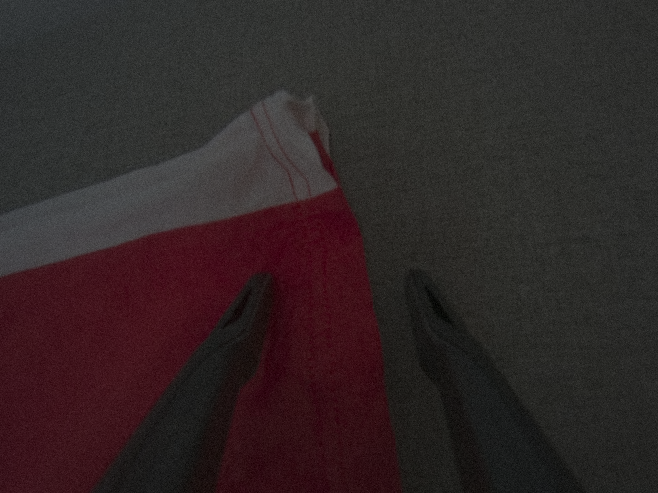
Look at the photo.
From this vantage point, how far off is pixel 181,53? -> 161 mm
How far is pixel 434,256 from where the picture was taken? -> 95 mm
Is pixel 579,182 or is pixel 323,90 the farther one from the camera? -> pixel 323,90
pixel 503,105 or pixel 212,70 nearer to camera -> pixel 503,105
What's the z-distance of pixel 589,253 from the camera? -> 84 mm
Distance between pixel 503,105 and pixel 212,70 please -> 116 mm
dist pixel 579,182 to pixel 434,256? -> 45 mm
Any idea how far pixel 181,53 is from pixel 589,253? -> 179 mm
